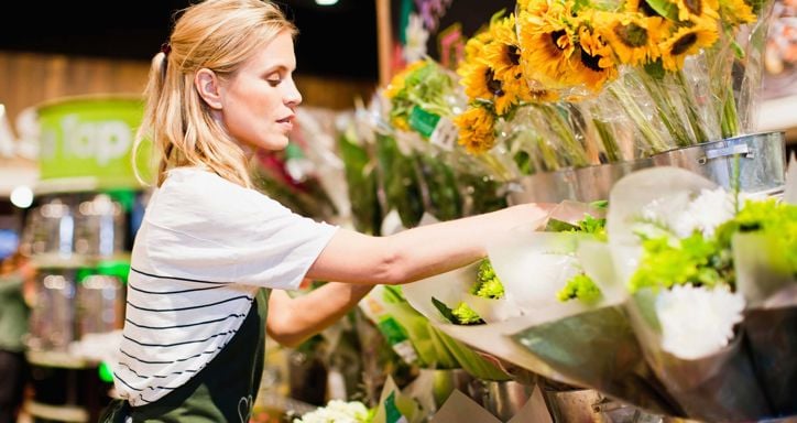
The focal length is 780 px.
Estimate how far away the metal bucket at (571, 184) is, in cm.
137.1
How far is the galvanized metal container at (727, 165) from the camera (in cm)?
100.8
